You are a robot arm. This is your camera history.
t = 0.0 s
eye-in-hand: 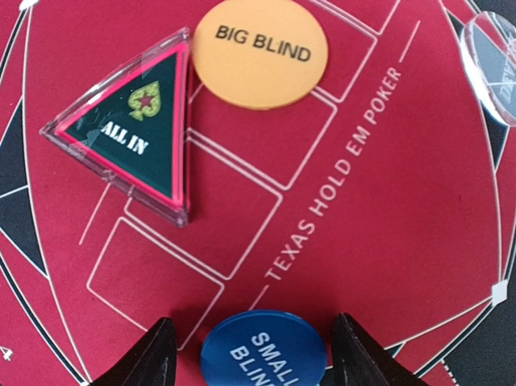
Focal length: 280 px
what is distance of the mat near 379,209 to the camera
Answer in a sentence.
The camera's distance to the mat near 379,209 comes out to 94 mm.
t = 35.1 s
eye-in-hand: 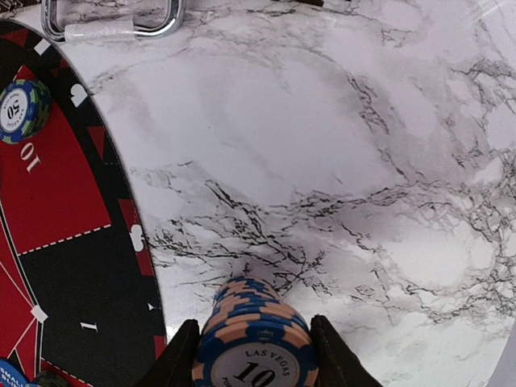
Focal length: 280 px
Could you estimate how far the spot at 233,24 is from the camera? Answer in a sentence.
Seen from the camera, the spot at 233,24 lies at a depth of 147 mm.
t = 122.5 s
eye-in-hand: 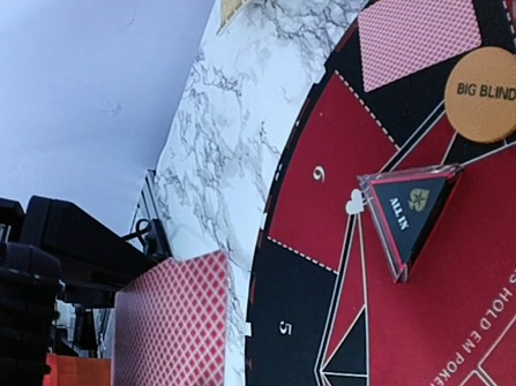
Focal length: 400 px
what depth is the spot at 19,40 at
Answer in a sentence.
In camera coordinates, the spot at 19,40 has a depth of 466 mm.
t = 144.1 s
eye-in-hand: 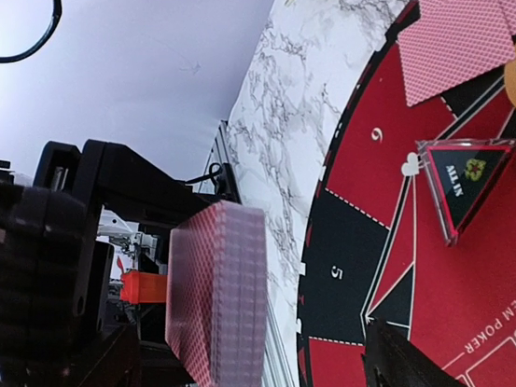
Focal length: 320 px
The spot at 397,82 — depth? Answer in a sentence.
Relative to the camera, the spot at 397,82 sits at a depth of 213 mm.
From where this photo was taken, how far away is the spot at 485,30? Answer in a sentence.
In camera coordinates, the spot at 485,30 has a depth of 139 mm.
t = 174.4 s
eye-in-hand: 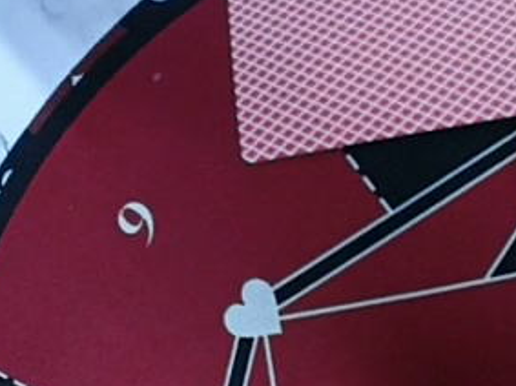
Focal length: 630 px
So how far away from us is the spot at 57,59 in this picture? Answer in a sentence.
In this image, the depth of the spot at 57,59 is roughly 202 mm.
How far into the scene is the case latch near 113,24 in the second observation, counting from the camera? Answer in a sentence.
From the lens, the case latch near 113,24 in the second observation is about 128 mm away.
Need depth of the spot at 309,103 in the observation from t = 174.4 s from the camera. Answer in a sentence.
The picture puts the spot at 309,103 in the observation from t = 174.4 s at a depth of 176 mm.
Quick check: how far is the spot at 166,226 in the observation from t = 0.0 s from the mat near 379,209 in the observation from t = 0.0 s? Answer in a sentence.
distance from the spot at 166,226 in the observation from t = 0.0 s to the mat near 379,209 in the observation from t = 0.0 s is roughly 76 mm
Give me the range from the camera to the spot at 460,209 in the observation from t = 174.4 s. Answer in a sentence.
As far as I can tell, the spot at 460,209 in the observation from t = 174.4 s is 161 mm from the camera.
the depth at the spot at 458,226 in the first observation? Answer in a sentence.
The depth at the spot at 458,226 in the first observation is 94 mm.
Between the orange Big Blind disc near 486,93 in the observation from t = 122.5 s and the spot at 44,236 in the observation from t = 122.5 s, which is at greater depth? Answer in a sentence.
Comparing the orange Big Blind disc near 486,93 in the observation from t = 122.5 s with the spot at 44,236 in the observation from t = 122.5 s, the object at greater depth is the orange Big Blind disc near 486,93 in the observation from t = 122.5 s.
